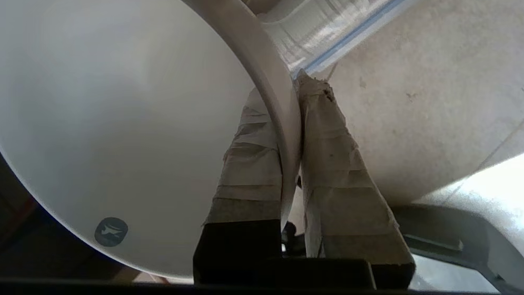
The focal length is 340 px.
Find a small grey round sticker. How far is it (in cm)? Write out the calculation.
Position in the image: (112, 228)
Edges: (98, 225), (124, 238)
Span in the image = sqrt((124 - 98)**2 + (238 - 225)**2) = 29 px
Real span ~ 1.1 cm
Depth = focal length * real span / span in the image = 340 * 1.1 / 29 = 12.9 cm
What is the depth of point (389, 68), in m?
0.66
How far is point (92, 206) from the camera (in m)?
0.13
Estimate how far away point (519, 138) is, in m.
0.61
